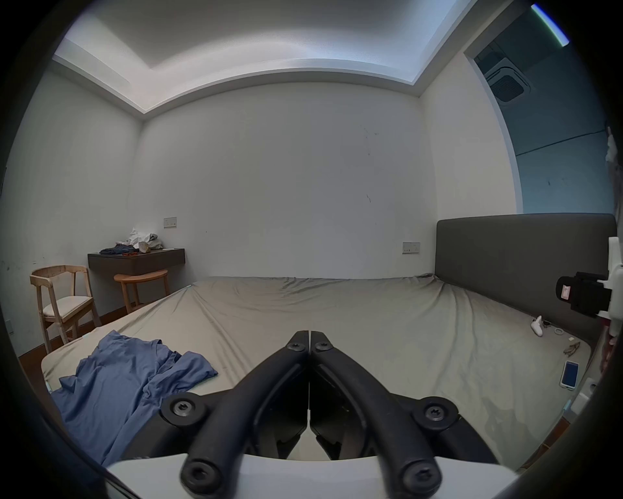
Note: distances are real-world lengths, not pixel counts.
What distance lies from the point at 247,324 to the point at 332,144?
146.5cm

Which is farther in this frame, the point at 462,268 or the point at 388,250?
the point at 388,250

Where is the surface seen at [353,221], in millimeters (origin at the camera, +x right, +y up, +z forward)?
(336, 232, 1453)

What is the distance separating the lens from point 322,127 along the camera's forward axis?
4.555 ft

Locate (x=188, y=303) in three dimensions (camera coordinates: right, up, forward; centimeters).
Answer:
(-68.3, -29.3, 84.7)

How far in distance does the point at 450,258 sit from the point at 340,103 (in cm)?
168.4

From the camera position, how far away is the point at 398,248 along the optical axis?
1469mm

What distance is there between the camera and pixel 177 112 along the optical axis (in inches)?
52.99

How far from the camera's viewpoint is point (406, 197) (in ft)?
4.701

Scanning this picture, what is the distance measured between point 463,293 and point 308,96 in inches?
82.03

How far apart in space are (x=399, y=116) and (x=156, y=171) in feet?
8.402

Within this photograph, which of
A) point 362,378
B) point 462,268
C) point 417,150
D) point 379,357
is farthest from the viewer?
point 417,150

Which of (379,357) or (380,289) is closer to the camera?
(379,357)

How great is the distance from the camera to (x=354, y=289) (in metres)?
1.213

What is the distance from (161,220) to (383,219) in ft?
6.912

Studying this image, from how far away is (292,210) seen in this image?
1445mm

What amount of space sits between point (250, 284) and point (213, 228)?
0.620 metres

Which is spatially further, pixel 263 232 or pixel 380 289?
pixel 263 232

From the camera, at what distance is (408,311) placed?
31.73 inches

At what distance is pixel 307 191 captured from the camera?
143.4 cm

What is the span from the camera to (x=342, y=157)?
55.55 inches

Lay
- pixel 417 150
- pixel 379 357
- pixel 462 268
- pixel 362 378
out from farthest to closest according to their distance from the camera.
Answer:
pixel 417 150, pixel 462 268, pixel 379 357, pixel 362 378

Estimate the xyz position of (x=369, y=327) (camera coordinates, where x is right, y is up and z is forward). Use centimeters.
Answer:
(23.4, -31.1, 68.3)
